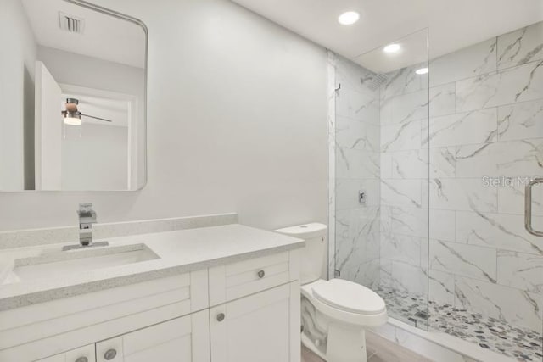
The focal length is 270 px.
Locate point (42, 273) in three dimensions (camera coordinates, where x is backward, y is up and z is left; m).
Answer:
(-1.05, -0.35, 0.87)

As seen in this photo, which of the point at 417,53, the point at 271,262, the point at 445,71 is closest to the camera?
the point at 271,262

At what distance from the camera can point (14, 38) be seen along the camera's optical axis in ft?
3.70

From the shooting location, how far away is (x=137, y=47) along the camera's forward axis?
1413mm

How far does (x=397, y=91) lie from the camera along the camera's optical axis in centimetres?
243

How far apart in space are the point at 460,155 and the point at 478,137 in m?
0.20

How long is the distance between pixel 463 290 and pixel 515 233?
2.13 feet

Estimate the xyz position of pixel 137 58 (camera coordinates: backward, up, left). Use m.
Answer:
(-1.41, 0.63, 0.69)

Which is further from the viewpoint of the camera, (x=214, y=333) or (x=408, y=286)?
(x=408, y=286)

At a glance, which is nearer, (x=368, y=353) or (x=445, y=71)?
(x=368, y=353)

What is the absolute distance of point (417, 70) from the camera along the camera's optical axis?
7.26ft

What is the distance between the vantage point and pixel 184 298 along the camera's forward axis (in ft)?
3.13

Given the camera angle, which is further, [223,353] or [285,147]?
[285,147]

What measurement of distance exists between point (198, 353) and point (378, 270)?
2.21 m

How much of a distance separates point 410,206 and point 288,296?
1823 millimetres

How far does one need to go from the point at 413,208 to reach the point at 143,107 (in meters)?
2.38

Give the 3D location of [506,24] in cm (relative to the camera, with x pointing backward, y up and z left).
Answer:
(-207, 119, -178)

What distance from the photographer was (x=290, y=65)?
2.11 m

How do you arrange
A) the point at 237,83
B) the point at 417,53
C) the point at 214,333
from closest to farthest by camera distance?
the point at 214,333 → the point at 237,83 → the point at 417,53

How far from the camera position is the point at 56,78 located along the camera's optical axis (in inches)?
47.8

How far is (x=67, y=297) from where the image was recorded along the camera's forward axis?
0.76 m

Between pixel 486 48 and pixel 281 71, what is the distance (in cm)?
179

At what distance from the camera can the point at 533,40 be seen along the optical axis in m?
2.10
